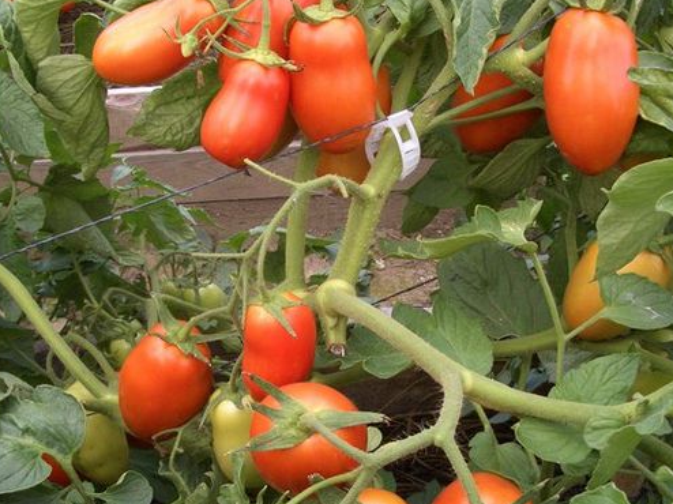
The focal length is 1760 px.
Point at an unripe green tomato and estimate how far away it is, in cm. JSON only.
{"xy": [100, 444], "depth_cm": 101.0}
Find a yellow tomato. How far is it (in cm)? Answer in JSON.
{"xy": [591, 298], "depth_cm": 95.0}
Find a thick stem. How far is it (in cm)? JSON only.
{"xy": [299, 224], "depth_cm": 95.9}
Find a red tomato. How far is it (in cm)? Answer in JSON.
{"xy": [590, 89], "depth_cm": 88.6}
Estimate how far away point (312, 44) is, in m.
0.89
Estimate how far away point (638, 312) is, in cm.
90.9
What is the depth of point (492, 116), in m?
0.98
